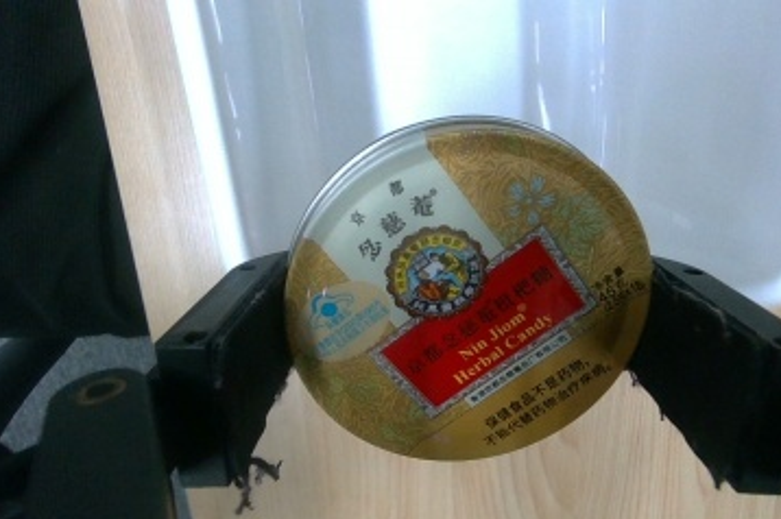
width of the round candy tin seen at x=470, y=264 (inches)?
2.6 in
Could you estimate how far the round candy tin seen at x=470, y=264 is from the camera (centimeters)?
8.2 cm
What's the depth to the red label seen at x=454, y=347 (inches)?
3.4 in
